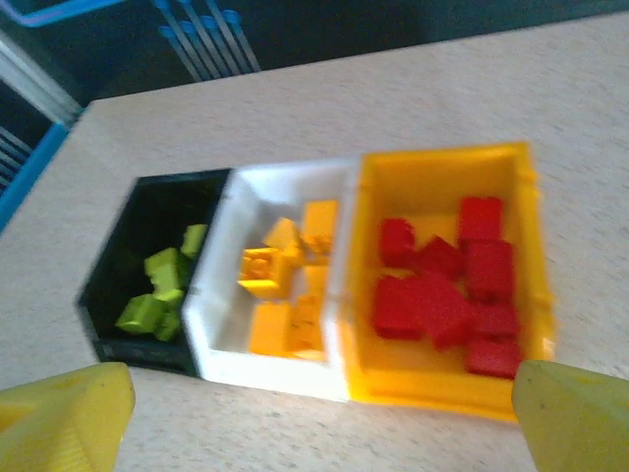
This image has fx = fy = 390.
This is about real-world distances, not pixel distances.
How much distance lies between pixel <287, 446> and pixel <239, 440>, point to point?
Answer:
Approx. 42 mm.
How much distance lies between pixel <566, 415> and pixel <318, 335>, point to point?
Answer:
Approx. 225 mm.
How much distance lies between pixel <511, 274> and pixel <517, 25>, point to point?
Answer:
Approx. 333 mm.
Check which of pixel <299, 92> and pixel <511, 274> is farther from the camera.
Answer:
Pixel <299, 92>.
What's the depth of pixel <239, 440> in this frame?
Answer:
Approx. 305 mm.
Which is the more faraway one, pixel <318, 335> or pixel <517, 25>?
Answer:
Pixel <517, 25>.
pixel <287, 446> vs pixel <566, 415>, which is further away
Answer:
Pixel <287, 446>.
